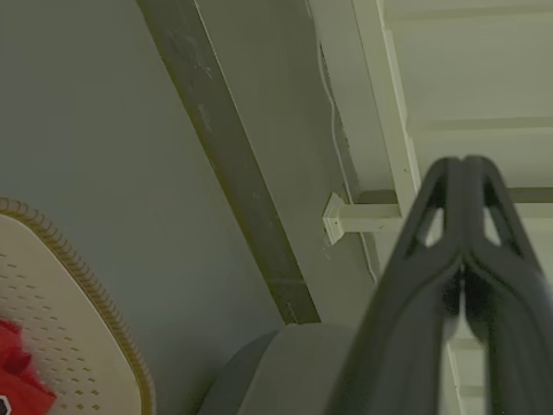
The depth at pixel (29,122) is 0.597 m.
The depth at pixel (360,210) is 1.038 m.
The depth at pixel (354,100) is 1.092 m.
The depth at pixel (290,151) is 0.914 m.
The depth at pixel (103,302) is 0.498 m.
